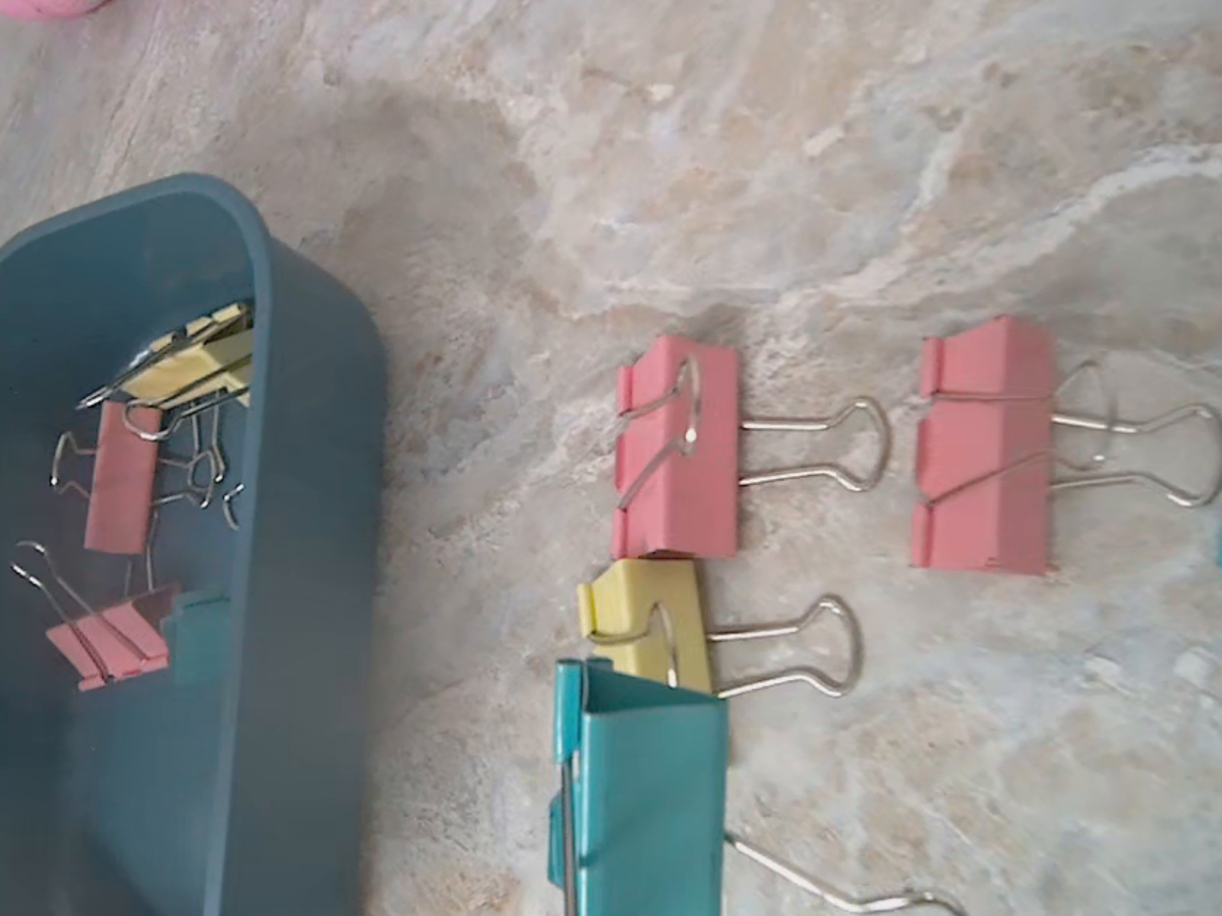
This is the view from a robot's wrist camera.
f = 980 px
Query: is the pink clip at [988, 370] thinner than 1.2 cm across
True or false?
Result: False
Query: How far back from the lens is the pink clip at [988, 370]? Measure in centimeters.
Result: Approx. 21.1 cm
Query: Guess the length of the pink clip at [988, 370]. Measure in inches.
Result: Approx. 2.0 in
